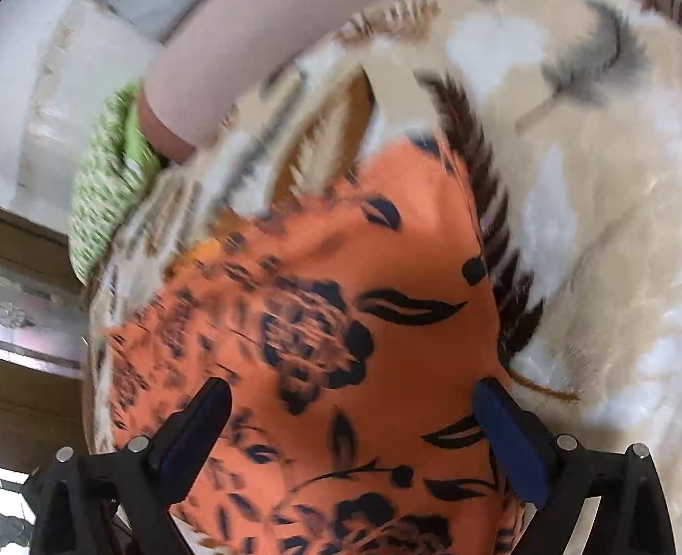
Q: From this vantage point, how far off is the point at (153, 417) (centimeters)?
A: Approx. 25.1 centimeters.
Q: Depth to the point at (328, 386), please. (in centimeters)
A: Approx. 14.0 centimeters.
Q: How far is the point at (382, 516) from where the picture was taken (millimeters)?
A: Approx. 101 millimeters.
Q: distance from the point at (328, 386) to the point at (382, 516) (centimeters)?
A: Approx. 6.9 centimeters.
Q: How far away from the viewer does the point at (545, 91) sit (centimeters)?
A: Approx. 11.1 centimeters.
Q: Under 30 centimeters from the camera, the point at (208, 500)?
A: Yes.
